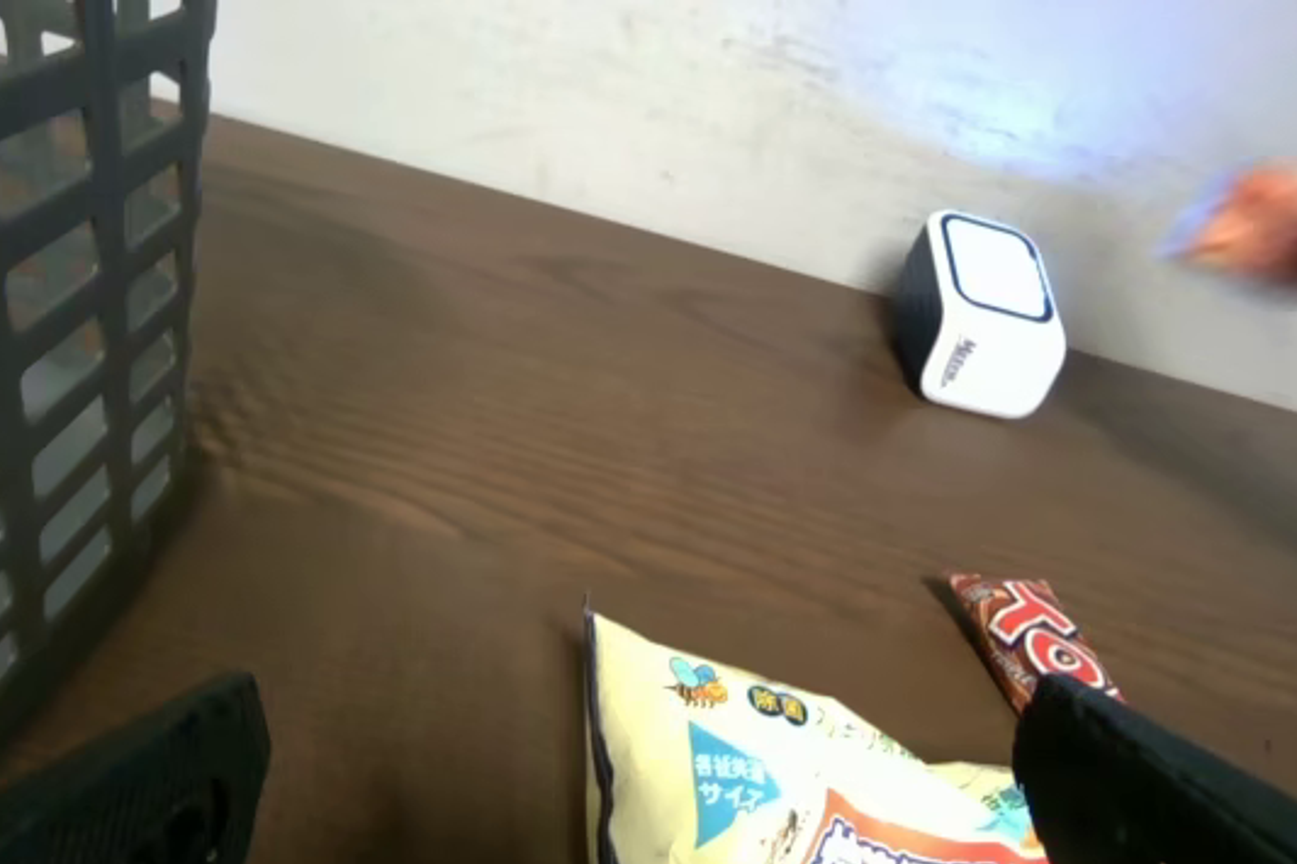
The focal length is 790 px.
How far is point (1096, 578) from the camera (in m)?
0.407
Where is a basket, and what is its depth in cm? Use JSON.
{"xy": [27, 98], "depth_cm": 12.6}
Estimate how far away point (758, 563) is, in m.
0.346
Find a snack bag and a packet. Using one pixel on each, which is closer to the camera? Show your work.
Snack bag: pixel (745, 780), depth ≈ 19.9 cm
Packet: pixel (1032, 646), depth ≈ 32.1 cm
Compare the depths: 19.9 < 32.1
Closer: snack bag
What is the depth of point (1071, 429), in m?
0.525
